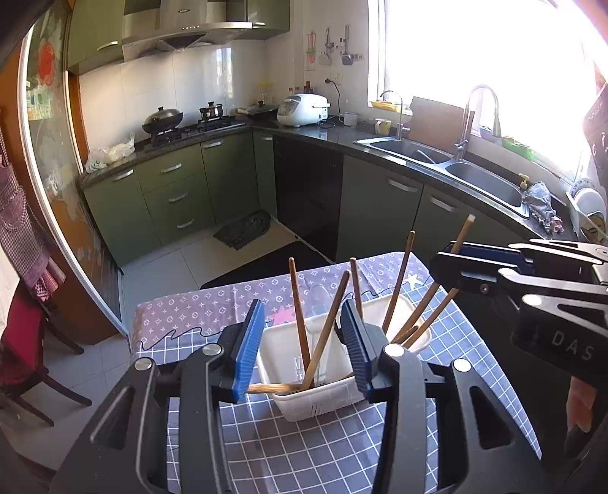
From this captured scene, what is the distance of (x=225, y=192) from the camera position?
166.0 cm

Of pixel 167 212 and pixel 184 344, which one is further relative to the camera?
pixel 167 212

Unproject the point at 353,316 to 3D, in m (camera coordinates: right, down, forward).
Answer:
(0.024, 0.031, 0.102)

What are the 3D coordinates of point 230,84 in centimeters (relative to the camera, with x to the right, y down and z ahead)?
(-63.7, -145.9, 163.1)

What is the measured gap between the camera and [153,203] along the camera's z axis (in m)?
1.329

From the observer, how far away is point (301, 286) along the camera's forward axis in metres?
0.426

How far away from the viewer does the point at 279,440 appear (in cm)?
21.7

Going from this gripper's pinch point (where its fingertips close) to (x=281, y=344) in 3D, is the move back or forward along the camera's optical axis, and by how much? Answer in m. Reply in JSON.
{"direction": "forward", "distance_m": 0.062}

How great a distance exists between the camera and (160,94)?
1.311 meters

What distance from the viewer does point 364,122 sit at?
1.368 meters

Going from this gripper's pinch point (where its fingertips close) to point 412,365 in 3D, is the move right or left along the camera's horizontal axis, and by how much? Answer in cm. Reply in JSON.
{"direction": "right", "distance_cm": 3.9}

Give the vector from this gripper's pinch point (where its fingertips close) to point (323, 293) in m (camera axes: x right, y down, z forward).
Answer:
(0.040, 0.046, 0.282)

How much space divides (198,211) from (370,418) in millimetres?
1683

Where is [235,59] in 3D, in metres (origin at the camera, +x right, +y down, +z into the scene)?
(-0.595, -1.682, 1.512)

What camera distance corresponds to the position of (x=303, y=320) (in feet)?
0.606

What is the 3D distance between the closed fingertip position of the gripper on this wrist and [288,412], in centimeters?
13.1

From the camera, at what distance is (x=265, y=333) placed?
0.595 ft

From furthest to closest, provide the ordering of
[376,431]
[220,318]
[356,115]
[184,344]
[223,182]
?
[223,182] → [356,115] → [220,318] → [184,344] → [376,431]

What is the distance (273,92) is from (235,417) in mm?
2272

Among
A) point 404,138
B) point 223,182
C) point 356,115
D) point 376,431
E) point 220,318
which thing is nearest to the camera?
point 376,431

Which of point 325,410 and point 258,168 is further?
point 258,168

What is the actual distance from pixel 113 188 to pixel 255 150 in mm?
1048

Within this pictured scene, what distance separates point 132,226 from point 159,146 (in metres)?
0.569

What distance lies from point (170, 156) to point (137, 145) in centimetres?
52.3

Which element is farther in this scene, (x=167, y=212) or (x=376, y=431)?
(x=167, y=212)

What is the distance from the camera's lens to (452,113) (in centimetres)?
88.0

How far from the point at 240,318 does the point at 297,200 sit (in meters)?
1.155
